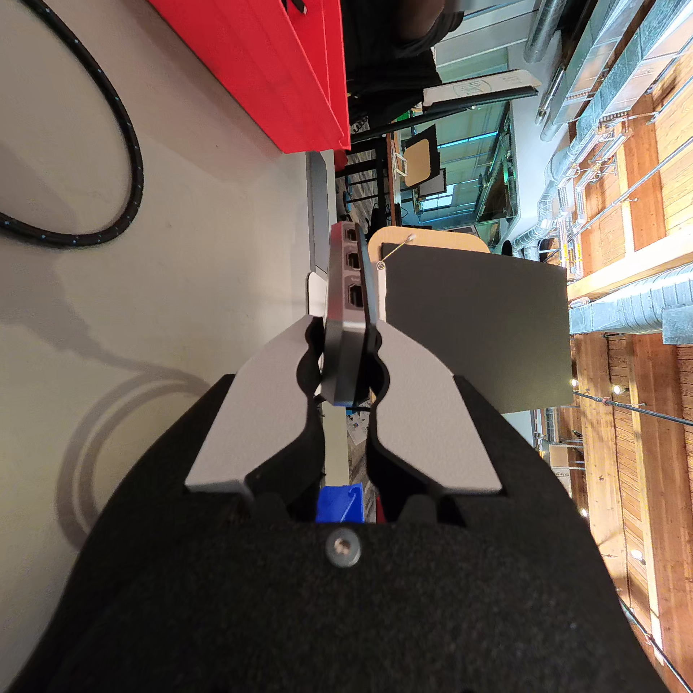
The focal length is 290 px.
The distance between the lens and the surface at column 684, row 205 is two hundred ninety-eight centimetres.
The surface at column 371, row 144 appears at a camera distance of two hundred sixty-four centimetres.
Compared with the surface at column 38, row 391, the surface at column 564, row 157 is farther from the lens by three hundred ninety-three centimetres.
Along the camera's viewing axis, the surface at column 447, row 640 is four centimetres out.
